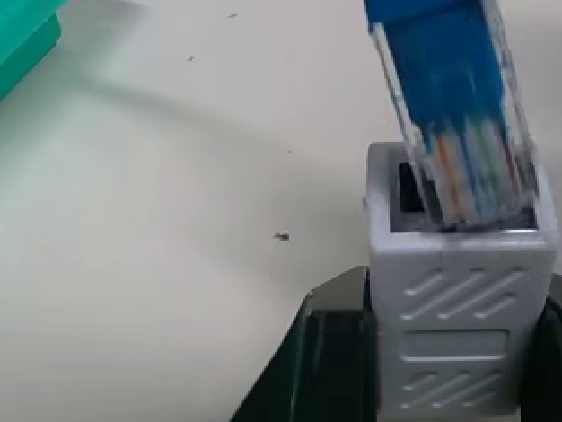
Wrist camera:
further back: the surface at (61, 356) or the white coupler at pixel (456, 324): the surface at (61, 356)
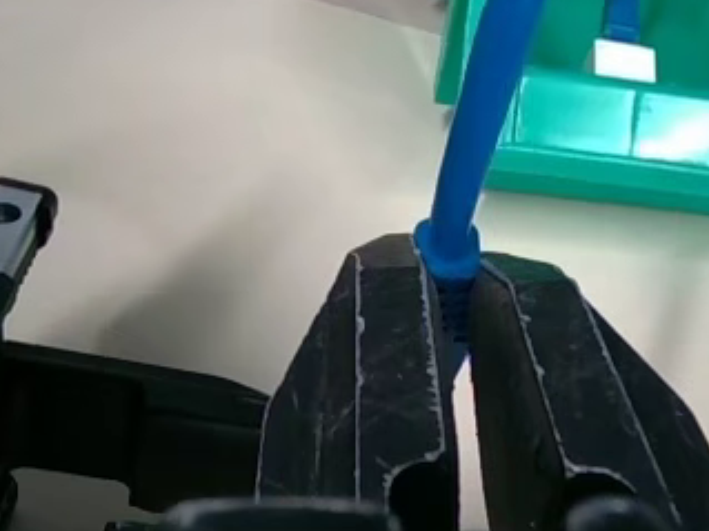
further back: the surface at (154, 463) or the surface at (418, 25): the surface at (418, 25)
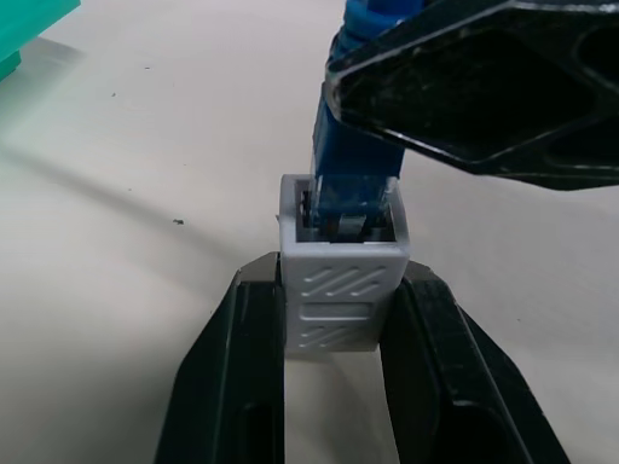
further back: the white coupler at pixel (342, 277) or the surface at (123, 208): the surface at (123, 208)
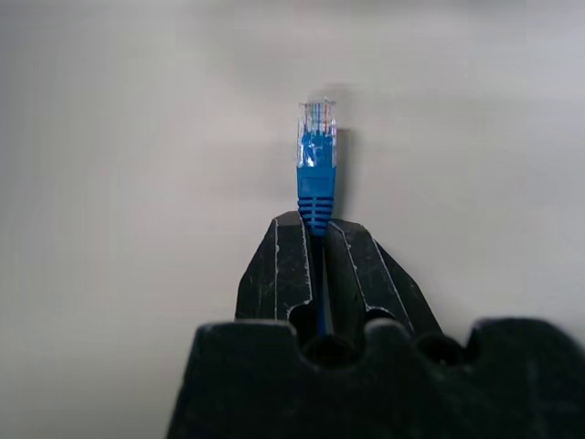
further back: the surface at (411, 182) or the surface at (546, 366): the surface at (411, 182)
